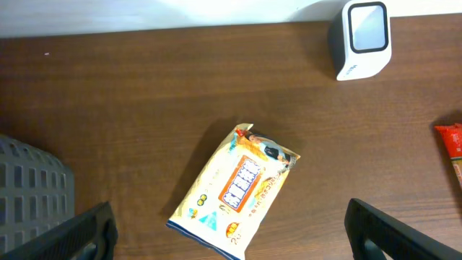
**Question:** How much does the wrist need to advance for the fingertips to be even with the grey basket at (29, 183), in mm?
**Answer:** Approx. 158 mm.

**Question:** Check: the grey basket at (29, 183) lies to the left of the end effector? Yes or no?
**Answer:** Yes

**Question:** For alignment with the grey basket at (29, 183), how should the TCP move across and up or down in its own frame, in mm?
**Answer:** Left 253 mm and down 114 mm.

